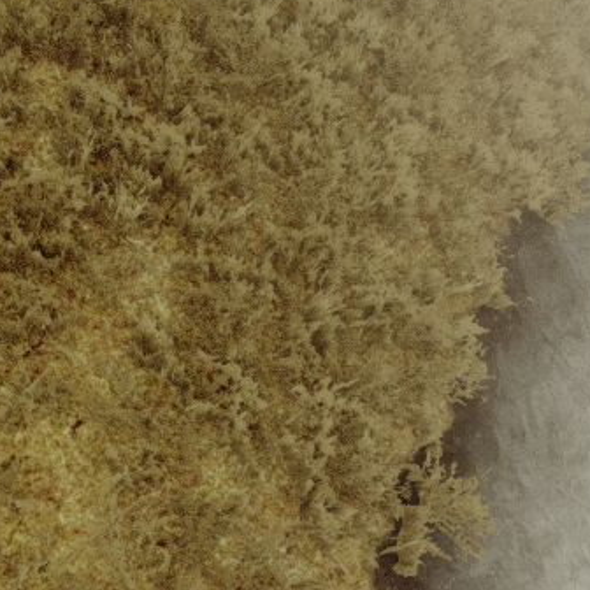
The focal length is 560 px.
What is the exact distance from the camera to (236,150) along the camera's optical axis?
472 centimetres

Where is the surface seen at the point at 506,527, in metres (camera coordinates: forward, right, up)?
(4.97, 1.97, -2.18)

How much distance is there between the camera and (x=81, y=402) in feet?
12.4

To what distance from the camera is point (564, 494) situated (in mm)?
5485

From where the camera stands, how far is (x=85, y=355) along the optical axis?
3.90m

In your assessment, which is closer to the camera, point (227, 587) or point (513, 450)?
point (227, 587)

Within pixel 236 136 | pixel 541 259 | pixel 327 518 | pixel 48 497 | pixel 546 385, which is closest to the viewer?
pixel 48 497

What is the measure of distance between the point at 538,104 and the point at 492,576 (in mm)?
5233

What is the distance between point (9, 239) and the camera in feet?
12.7

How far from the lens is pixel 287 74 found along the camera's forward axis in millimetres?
5219

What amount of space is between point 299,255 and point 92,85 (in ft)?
6.35

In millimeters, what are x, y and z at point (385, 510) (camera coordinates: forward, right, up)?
(4290, 723, -1728)

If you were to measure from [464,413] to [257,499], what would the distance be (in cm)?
229

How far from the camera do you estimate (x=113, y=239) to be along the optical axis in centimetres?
433

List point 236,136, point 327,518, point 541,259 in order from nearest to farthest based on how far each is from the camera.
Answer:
point 327,518 → point 236,136 → point 541,259

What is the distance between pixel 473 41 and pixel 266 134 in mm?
3232

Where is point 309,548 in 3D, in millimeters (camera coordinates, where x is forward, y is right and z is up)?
(4026, 113, -1924)

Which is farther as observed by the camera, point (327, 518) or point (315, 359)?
point (315, 359)

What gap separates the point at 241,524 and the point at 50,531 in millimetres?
1205

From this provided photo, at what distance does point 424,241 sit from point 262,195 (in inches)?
73.2

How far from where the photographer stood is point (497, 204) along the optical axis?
635 centimetres

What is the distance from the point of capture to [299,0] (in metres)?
5.70
